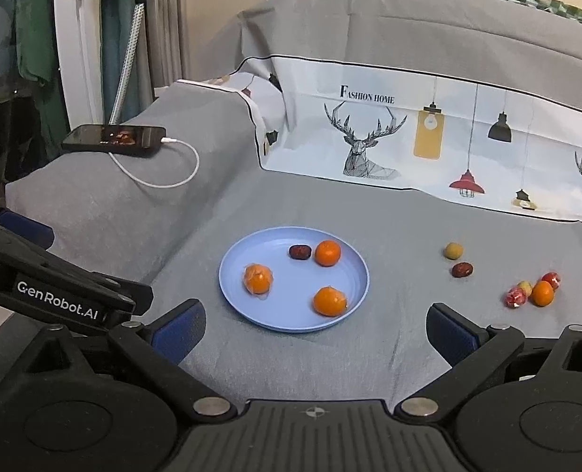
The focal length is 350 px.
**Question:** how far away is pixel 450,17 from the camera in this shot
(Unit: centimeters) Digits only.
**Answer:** 62.8

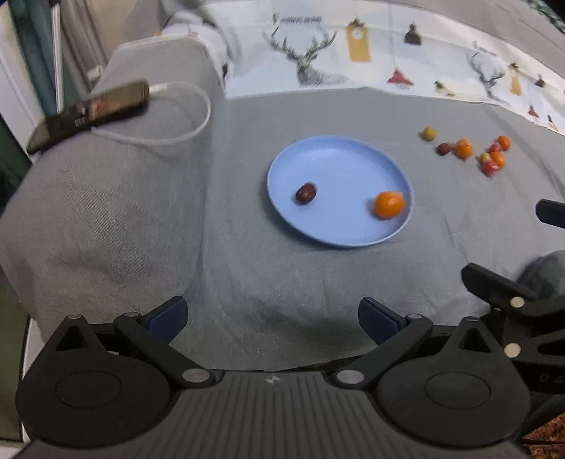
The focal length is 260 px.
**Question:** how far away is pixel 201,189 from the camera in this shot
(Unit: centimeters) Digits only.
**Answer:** 32.9

